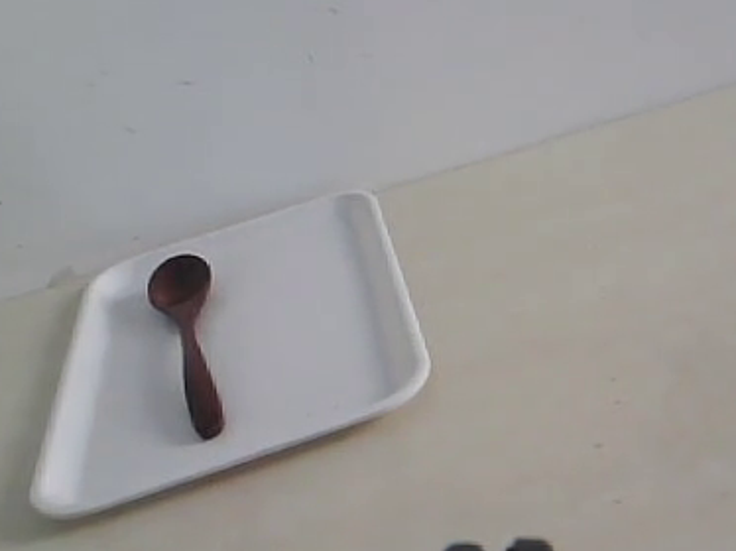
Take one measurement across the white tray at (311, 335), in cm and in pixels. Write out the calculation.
Actual size ≈ 19.8 cm
Edge pixels: (53, 405), (406, 287)
Size in the image = √((406 - 53)² + (405 - 287)²) = 372 px
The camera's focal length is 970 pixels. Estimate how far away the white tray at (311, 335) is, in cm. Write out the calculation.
Depth = focal length · actual size / size in the image = 970 · 19.8 / 372 = 51.6 cm
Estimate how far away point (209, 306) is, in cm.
59.2
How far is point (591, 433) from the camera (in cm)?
41.9
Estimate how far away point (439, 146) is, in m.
0.665
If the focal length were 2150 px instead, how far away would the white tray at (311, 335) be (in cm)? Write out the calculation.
Depth = focal length · actual size / size in the image = 2150 · 19.8 / 372 = 114.4 cm
